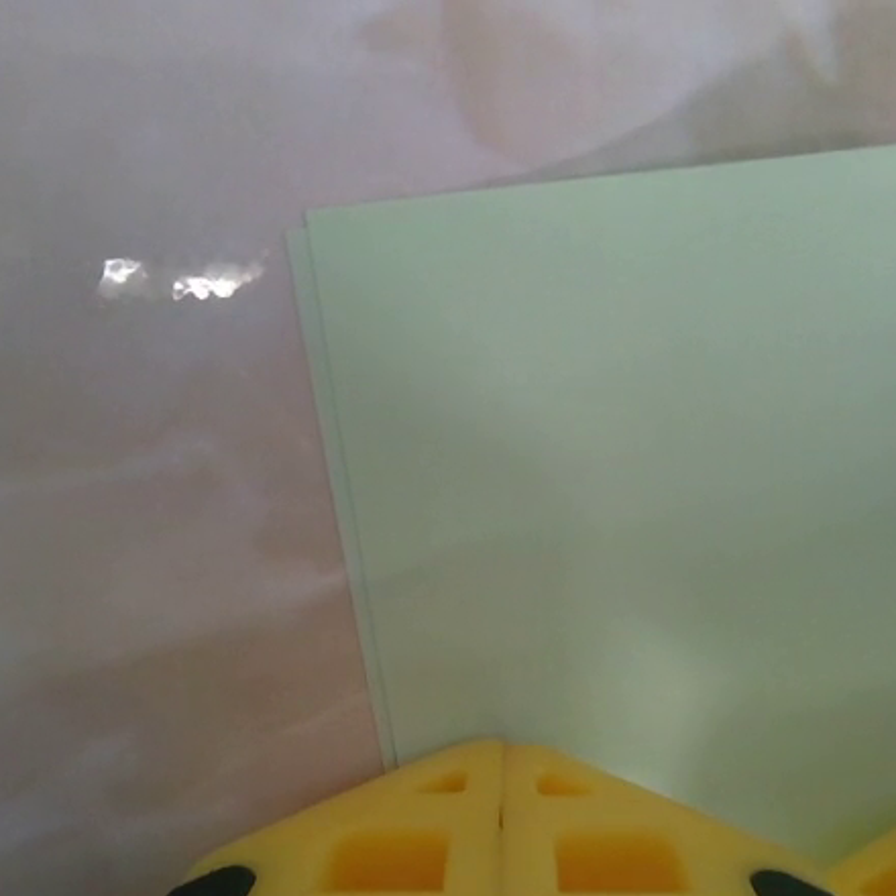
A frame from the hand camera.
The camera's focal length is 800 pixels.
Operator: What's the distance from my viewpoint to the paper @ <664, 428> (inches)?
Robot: 3.6
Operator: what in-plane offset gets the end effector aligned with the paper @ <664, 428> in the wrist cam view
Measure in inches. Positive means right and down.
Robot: (+0.7, -1.5)
